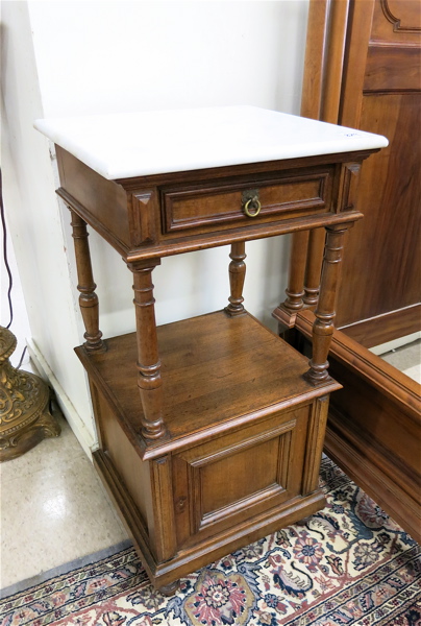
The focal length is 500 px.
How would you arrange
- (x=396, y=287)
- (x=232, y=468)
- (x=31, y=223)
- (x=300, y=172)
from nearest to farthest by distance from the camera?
(x=300, y=172)
(x=232, y=468)
(x=31, y=223)
(x=396, y=287)

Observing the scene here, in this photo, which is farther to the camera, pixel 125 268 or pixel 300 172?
pixel 125 268

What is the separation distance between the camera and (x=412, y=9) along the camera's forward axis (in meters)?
1.36

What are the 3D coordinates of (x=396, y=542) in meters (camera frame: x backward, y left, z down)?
(-1.33, -0.50, 0.61)

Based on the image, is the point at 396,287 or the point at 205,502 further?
the point at 396,287

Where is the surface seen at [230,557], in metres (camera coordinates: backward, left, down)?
(-1.29, -0.05, 0.63)

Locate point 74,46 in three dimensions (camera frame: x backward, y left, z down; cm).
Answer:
(-106, 29, -57)

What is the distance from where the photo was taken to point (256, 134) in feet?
3.08

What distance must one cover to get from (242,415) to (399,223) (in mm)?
969

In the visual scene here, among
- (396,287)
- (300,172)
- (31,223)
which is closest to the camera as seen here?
(300,172)

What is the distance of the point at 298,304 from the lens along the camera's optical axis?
5.19ft

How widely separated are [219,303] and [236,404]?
0.48 metres

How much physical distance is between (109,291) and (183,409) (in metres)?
0.41

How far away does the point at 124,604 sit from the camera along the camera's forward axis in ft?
3.90

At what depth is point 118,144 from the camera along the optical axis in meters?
0.85

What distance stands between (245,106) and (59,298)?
0.71 meters

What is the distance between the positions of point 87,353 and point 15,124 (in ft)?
2.09

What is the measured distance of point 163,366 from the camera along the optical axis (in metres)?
1.25

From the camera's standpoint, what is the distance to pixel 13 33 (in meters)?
1.12

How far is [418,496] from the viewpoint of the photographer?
1279 mm

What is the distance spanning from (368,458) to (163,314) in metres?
0.72

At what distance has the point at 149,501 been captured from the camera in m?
1.10

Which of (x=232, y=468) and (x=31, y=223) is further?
(x=31, y=223)
